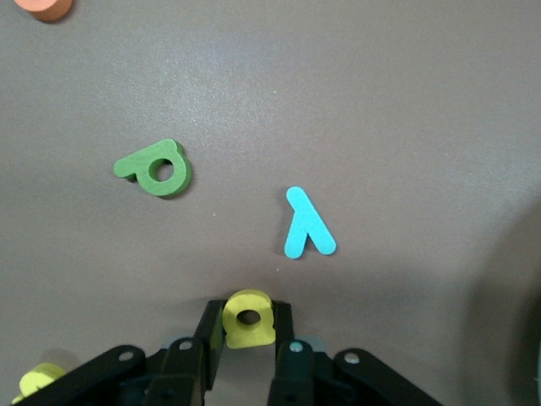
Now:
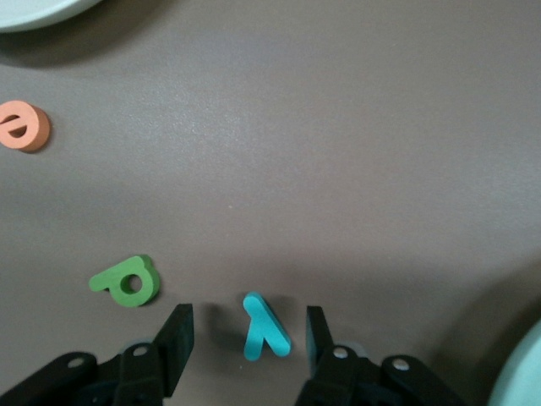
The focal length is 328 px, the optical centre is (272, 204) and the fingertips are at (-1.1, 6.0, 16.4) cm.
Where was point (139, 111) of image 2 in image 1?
out of view
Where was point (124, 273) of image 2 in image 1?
[154, 157]
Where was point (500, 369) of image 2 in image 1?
out of view
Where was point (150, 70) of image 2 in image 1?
out of view
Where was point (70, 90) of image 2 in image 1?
out of view
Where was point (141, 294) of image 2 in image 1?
[172, 182]
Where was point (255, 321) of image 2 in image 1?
[298, 215]
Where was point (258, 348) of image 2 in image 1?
[300, 246]
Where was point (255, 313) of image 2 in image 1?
[299, 205]
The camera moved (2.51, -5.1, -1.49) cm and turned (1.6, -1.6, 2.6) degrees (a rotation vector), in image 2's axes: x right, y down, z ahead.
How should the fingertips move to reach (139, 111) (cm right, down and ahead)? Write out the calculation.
In image 1: out of view, so can't triangulate
Estimated depth: about 17.6 cm
Right of the camera = (x - centre x) * depth / focal length = (139 - 272) * 17.6 / 328 = -7.1 cm
Down from the camera = (y - centre y) * depth / focal length = (111 - 204) * 17.6 / 328 = -5.0 cm
Offset = (right, down, depth) - fingertips = (-7.1, -5.0, 17.6) - (-1.1, 6.0, 16.4) = (-6.0, -11.0, 1.2) cm
If I closed now, would that point be between the fingertips? no
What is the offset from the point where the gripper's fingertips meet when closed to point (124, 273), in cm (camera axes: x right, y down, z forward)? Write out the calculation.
In image 1: (154, 157)
Lens distortion: small
Corrected for the turn = (154, 157) rotated by (-1.6, 1.6, -2.6) degrees = (163, 172)
Disparity in y = 172 - 273 = -101 px
Pixels from centre = 172 - 204 = -32 px
Depth = (focal length * move down - pixels from centre * move ahead) / disparity = (328 * (-5.1) - (-32) * (-1.49)) / (-101) = (-1672.8 - 47.68) / (-101) = -1720.48 / (-101) = 17.0 cm
Right of the camera = (x - centre x) * depth / focal length = (124 - 272) * 17.0 / 328 = -7.7 cm
Down from the camera = (y - centre y) * depth / focal length = (273 - 204) * 17.0 / 328 = 3.6 cm
Offset = (right, down, depth) - fingertips = (-7.7, 3.6, 17.0) - (-1.1, 6.0, 16.4) = (-6.6, -2.4, 0.6) cm
If I closed now, would that point be between the fingertips? no
